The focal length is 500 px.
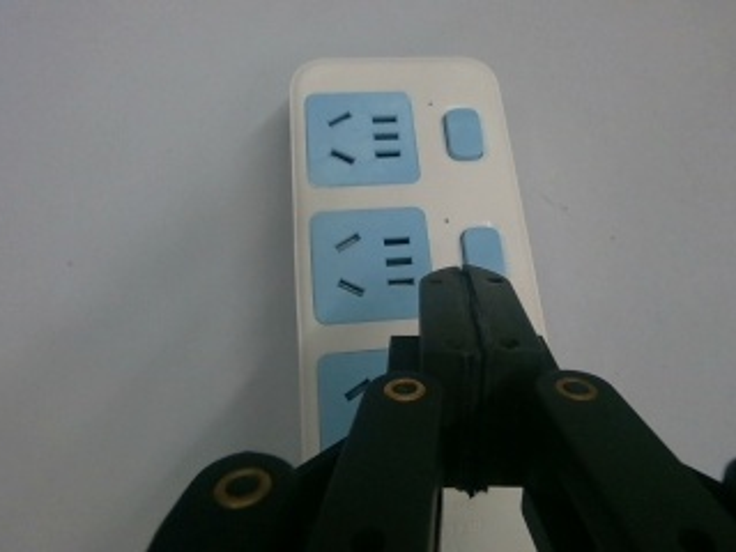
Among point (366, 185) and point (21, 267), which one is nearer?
point (366, 185)

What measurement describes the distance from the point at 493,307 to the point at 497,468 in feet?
0.087

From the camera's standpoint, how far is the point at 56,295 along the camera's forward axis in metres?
0.175

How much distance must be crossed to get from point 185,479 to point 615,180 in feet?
0.610

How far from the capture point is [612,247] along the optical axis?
181 mm

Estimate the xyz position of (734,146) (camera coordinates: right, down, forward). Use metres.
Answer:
(0.153, -0.054, 0.194)

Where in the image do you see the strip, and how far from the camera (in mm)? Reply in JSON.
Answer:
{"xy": [371, 148], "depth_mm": 159}

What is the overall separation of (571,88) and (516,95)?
0.024m

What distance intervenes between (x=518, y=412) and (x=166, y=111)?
17.7 cm

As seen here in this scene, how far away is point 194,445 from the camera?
0.528 ft

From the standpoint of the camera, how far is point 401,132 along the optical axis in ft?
0.529

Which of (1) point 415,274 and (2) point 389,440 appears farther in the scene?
(1) point 415,274

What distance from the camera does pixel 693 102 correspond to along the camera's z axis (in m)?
0.200

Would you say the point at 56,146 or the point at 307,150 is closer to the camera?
the point at 307,150

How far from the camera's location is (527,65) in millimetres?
204

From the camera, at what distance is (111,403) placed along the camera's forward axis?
165 mm

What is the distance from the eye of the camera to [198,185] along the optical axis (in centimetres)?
18.7

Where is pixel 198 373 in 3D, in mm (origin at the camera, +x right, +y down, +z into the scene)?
(-54, 32, 167)
